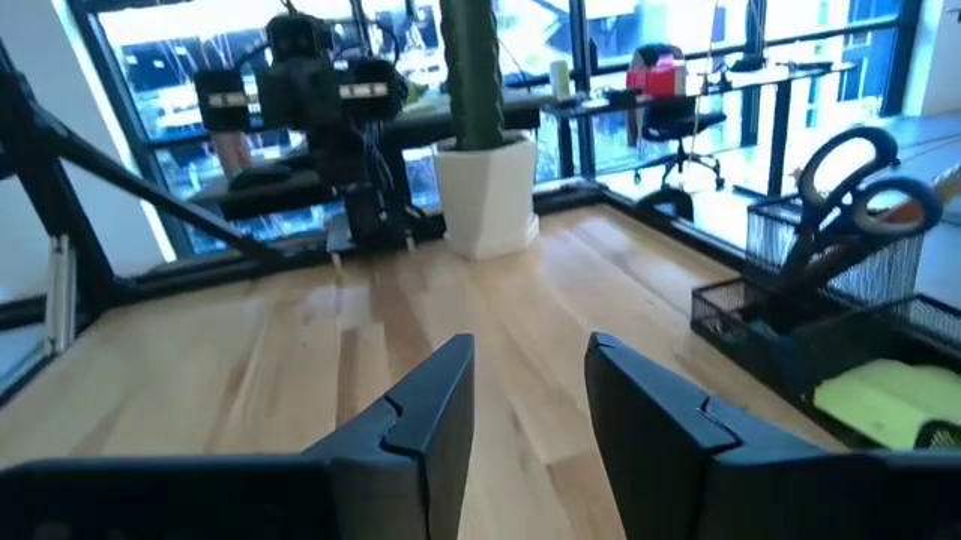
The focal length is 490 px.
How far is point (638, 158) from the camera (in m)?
3.790
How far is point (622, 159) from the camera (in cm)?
378.1
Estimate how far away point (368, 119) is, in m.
0.513
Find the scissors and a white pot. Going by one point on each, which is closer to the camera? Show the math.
Scissors: pixel (846, 239), depth: about 33.3 cm
White pot: pixel (485, 179), depth: about 58.0 cm
Depths: 33.3 < 58.0
Closer to the camera: scissors
